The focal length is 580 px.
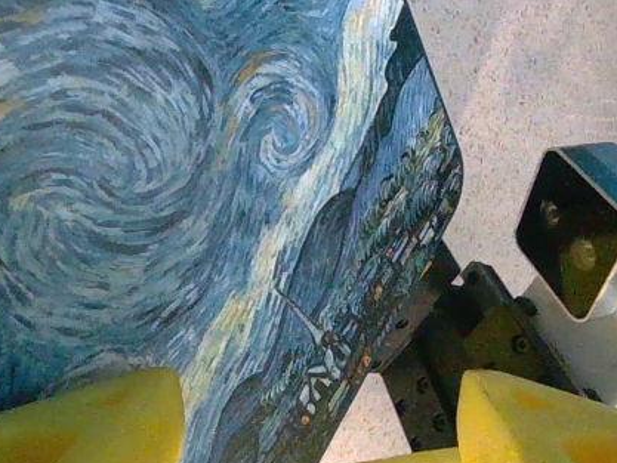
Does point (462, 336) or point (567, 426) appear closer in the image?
point (567, 426)

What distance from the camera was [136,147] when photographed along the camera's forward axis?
87mm

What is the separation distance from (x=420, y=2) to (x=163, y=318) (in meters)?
0.232

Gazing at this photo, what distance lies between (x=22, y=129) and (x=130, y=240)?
24mm

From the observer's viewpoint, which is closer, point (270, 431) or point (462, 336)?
point (270, 431)

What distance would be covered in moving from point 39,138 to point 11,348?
0.028 m

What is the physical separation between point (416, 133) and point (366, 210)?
0.088 ft

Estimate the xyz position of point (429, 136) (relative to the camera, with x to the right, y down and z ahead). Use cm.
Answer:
(3.2, -2.5, 15.1)

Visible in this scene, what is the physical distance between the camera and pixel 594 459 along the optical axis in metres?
0.071

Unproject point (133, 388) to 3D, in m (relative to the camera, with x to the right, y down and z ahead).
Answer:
(-0.024, 0.022, 0.082)

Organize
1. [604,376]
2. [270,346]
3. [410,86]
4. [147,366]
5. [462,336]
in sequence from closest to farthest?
[147,366]
[270,346]
[410,86]
[604,376]
[462,336]

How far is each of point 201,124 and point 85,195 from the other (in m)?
0.023

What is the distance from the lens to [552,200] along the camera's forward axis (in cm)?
18.1

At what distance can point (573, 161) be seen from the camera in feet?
0.565

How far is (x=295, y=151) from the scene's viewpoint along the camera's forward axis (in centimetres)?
11.3

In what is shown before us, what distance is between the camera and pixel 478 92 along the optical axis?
1.095ft

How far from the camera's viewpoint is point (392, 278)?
5.89 inches

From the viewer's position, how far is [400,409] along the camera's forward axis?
0.790 ft

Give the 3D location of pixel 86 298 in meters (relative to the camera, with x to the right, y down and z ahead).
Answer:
(-0.033, 0.010, 0.085)

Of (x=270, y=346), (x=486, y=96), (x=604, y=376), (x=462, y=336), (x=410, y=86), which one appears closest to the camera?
(x=270, y=346)

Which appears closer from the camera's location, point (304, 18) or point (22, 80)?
point (22, 80)

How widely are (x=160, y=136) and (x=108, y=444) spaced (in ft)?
0.147

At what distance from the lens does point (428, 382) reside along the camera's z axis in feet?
0.742
